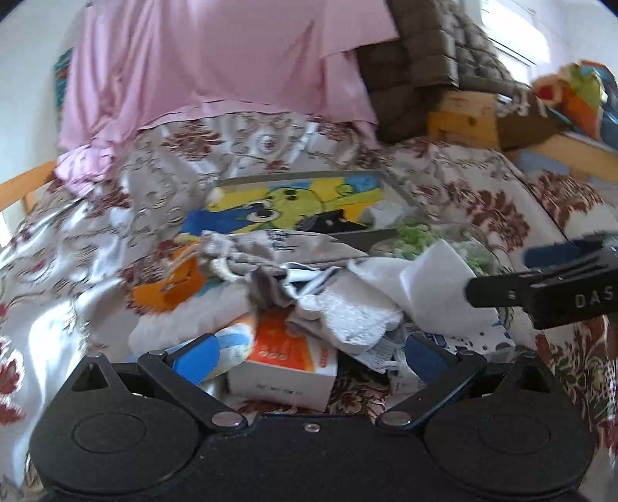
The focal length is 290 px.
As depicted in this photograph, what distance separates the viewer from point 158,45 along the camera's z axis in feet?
2.357

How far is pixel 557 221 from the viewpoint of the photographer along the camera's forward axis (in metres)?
0.303

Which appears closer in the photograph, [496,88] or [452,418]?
[452,418]

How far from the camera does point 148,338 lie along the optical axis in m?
0.204

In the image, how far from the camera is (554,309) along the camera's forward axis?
0.335ft

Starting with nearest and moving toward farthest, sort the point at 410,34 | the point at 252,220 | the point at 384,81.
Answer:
the point at 252,220
the point at 410,34
the point at 384,81

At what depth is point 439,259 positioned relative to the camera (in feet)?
0.726

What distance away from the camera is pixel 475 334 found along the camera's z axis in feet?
0.713

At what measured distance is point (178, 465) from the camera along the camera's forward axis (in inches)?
1.63

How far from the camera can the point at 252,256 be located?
235mm

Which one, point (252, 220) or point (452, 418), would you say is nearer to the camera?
point (452, 418)

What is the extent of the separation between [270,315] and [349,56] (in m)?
0.857

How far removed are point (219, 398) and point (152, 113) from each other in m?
1.016

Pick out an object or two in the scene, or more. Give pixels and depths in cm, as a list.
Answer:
- grey drawstring pouch (278, 247): 25.5 cm
- smooth white cloth (437, 294): 21.5 cm
- framed cartoon painting (294, 205): 52.7 cm
- orange-and-white box (286, 359): 19.4 cm
- white textured towel (348, 313): 20.6 cm
- flowered bedspread (77, 239): 32.1 cm

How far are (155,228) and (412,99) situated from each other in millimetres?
759

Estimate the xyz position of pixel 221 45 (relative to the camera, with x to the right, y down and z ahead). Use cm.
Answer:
(-33.6, -81.1, 79.4)

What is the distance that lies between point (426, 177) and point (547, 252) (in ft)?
1.474

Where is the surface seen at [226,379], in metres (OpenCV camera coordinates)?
(-0.067, 0.088, 0.206)
